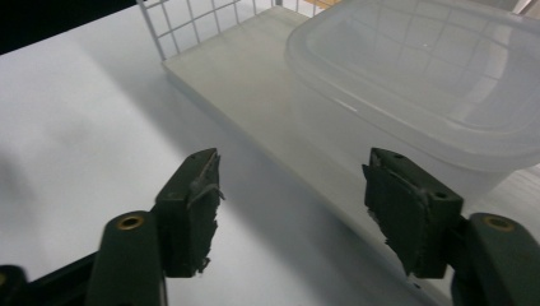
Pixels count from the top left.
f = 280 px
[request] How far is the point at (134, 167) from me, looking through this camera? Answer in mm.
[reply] I'd say 205 mm.
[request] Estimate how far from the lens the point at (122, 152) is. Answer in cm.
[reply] Close to 21.5 cm.
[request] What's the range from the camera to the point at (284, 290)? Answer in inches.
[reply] Around 5.8 in.
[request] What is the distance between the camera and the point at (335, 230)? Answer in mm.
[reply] Depth: 166 mm.
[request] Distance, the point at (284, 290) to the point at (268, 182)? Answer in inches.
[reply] 2.7 in
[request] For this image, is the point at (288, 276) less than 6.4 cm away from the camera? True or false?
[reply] False
